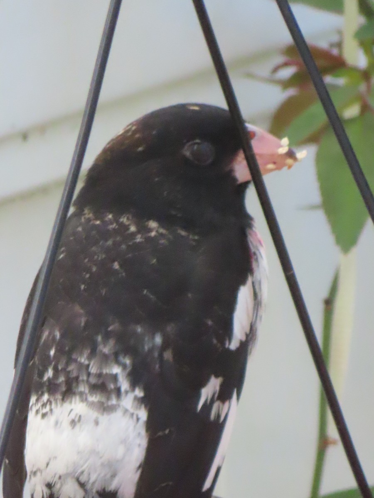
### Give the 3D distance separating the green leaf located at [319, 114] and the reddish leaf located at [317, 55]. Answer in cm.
About 2.6cm

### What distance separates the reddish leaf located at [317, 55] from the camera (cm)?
About 25.2cm

